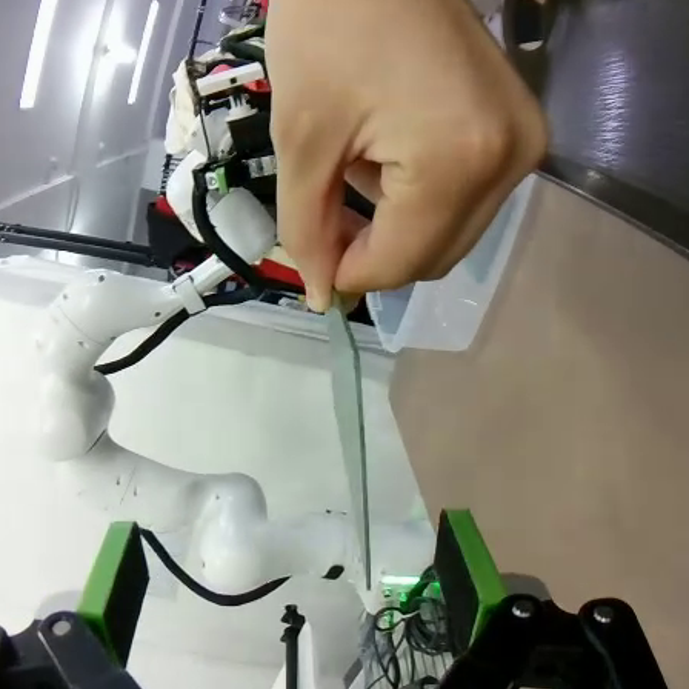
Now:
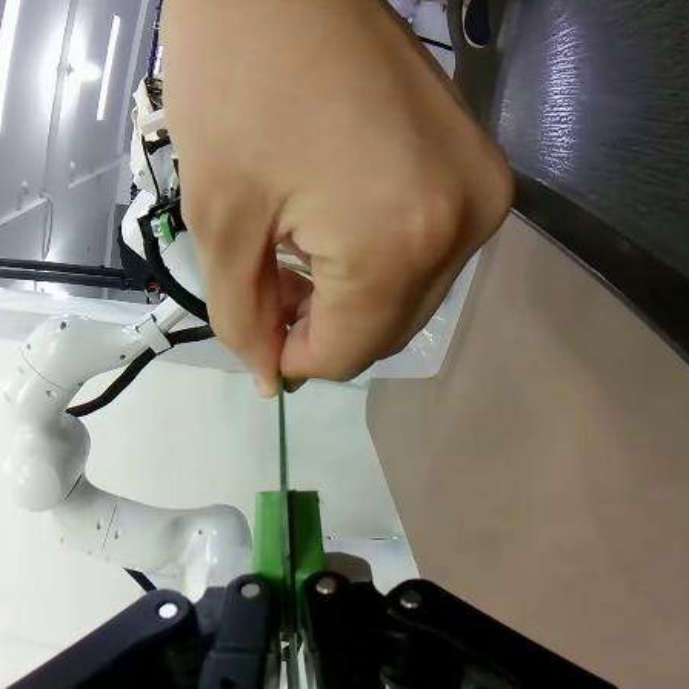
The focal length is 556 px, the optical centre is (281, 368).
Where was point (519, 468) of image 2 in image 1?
[546, 432]
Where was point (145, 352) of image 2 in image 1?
[179, 313]
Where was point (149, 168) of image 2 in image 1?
[203, 128]
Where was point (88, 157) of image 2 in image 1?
[117, 139]
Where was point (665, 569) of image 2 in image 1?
[688, 516]
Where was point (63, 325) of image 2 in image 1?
[101, 278]
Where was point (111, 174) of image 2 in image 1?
[139, 158]
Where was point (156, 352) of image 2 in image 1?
[189, 314]
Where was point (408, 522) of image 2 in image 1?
[428, 493]
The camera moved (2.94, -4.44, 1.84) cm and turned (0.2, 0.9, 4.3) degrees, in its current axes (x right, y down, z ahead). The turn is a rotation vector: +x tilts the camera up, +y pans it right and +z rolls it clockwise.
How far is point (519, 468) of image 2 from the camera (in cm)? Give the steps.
Same point in image 1: (546, 432)
Lens distortion: too large to triangulate
Depth by eye ~ 44.4 cm
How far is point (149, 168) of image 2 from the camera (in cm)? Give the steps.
Same point in image 1: (203, 128)
Lens distortion: too large to triangulate
Depth by eye ~ 61.0 cm
